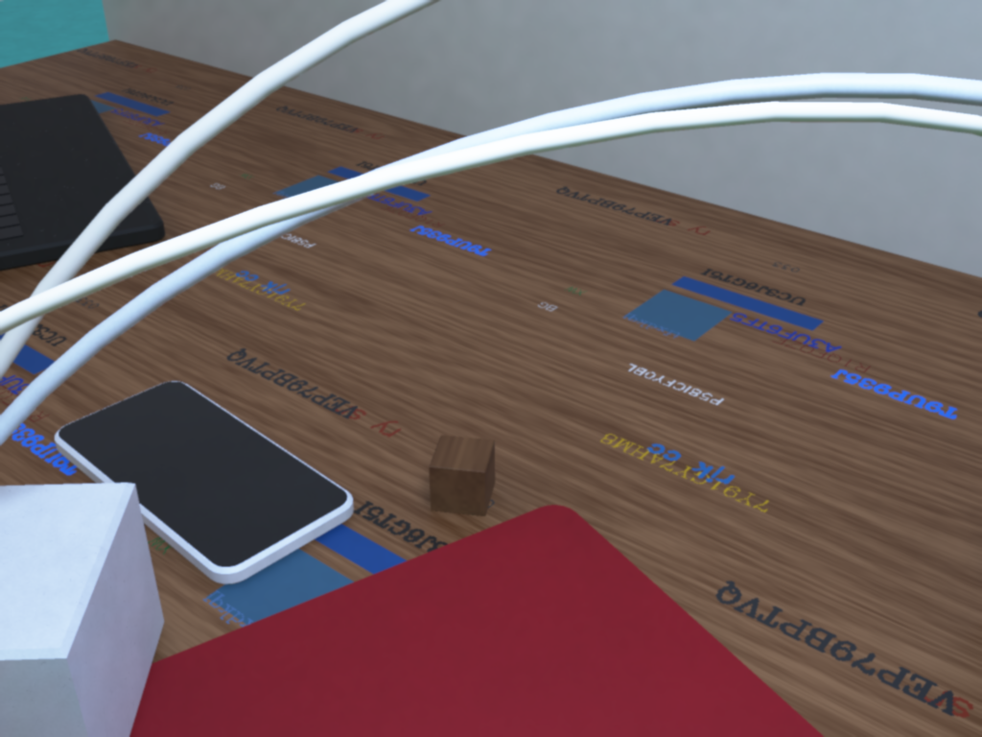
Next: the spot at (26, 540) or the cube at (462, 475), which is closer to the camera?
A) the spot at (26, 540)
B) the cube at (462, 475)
A) the spot at (26, 540)
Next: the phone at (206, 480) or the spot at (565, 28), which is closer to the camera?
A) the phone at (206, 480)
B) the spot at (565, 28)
A) the phone at (206, 480)
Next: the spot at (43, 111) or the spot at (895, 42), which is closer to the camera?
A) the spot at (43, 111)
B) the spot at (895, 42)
B) the spot at (895, 42)
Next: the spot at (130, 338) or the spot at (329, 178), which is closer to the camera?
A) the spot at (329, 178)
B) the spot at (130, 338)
B) the spot at (130, 338)
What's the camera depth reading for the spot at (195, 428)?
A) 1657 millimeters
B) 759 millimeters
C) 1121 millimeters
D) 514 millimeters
D) 514 millimeters
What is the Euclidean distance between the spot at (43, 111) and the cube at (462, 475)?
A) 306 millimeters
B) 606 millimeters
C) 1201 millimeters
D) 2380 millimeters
B) 606 millimeters
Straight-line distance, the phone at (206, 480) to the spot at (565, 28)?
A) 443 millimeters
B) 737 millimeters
A) 443 millimeters
